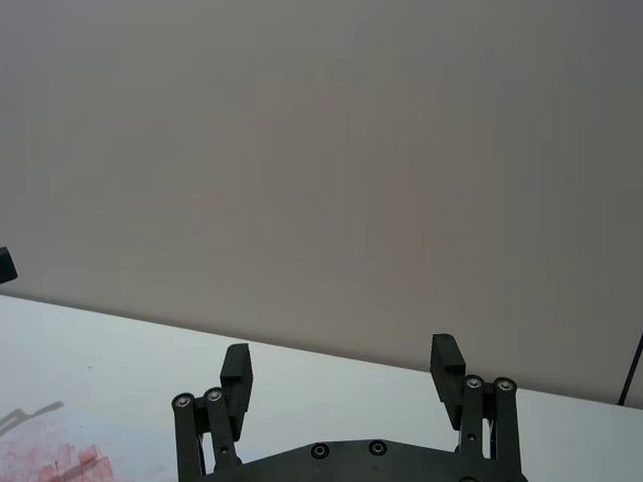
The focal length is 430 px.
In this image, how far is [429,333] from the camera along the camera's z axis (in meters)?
0.41

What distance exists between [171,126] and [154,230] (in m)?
0.12

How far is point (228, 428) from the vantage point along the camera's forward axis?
0.13 meters

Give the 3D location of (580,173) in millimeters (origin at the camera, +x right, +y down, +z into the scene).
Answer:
(194, -51, 318)

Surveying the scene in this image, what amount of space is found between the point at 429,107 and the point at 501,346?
22.8 cm

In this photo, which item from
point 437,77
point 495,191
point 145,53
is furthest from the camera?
point 145,53

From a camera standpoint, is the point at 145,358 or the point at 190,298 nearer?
the point at 145,358

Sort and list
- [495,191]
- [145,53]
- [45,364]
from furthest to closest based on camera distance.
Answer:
1. [45,364]
2. [145,53]
3. [495,191]

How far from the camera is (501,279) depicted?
0.37m

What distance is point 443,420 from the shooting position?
1.221 feet

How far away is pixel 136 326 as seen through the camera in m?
0.49

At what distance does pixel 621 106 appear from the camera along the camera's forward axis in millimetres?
293

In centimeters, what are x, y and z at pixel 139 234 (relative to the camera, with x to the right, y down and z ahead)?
(-19.4, -0.6, 46.4)

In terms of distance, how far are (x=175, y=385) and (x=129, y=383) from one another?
0.04 m

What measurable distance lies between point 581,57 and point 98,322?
0.53 metres

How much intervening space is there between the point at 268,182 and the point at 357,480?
1.064 ft

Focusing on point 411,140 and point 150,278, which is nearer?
point 411,140

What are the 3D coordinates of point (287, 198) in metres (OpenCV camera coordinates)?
(-0.031, -0.039, 0.396)

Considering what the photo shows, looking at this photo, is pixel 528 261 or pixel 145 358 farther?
pixel 145 358

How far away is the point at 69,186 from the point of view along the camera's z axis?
1.524 feet

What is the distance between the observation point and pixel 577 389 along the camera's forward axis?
392mm

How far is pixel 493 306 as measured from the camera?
1.255 ft

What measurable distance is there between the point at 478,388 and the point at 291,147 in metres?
0.28
